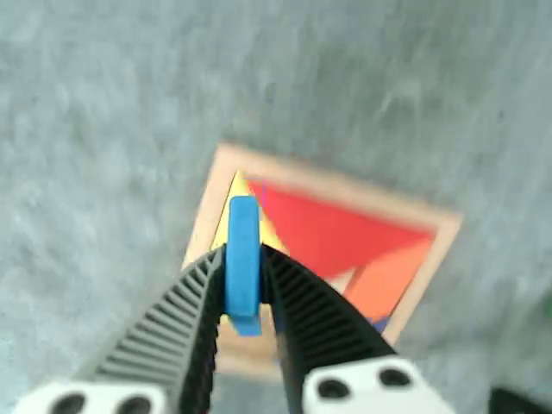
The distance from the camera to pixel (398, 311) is 21.0 centimeters.
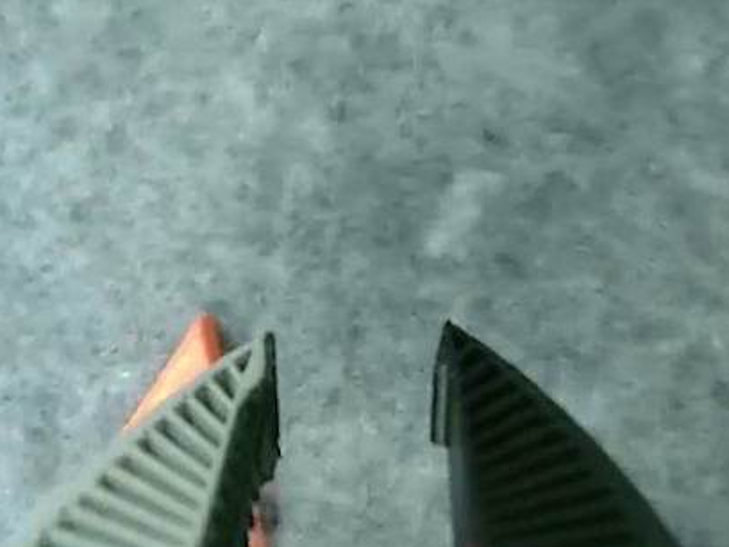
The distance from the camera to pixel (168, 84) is 13.2 centimeters.
